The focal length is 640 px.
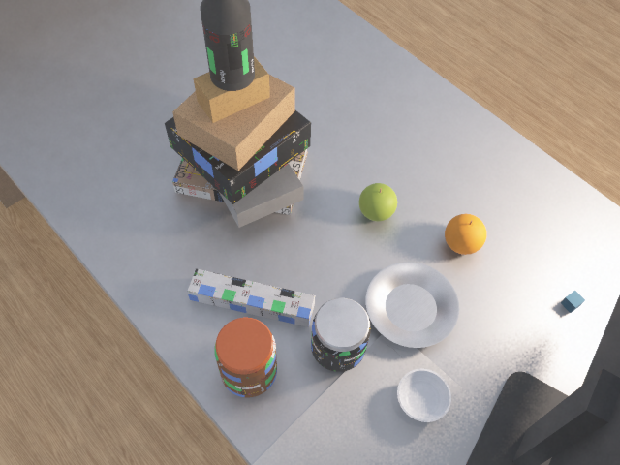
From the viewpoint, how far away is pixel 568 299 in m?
1.04

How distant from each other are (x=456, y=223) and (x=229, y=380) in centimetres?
45.5

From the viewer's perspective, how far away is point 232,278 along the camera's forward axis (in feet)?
3.40

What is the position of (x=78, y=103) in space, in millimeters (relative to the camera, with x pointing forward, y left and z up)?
(1266, 457, 256)

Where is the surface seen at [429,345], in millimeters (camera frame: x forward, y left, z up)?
(998, -187, -176)

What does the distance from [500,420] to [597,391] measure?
274 millimetres

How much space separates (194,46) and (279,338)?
0.68 metres

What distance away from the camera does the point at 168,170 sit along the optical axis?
46.69 inches

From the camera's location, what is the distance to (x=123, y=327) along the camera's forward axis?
5.893 feet

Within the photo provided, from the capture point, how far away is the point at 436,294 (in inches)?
41.63

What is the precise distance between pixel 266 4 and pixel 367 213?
0.61 m

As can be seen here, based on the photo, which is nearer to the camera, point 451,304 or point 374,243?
point 451,304

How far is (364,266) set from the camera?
1.09 meters

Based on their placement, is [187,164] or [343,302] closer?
[343,302]

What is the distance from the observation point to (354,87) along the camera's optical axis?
1305 mm

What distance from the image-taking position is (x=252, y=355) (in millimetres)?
885

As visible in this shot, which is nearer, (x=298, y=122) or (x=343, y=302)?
(x=343, y=302)
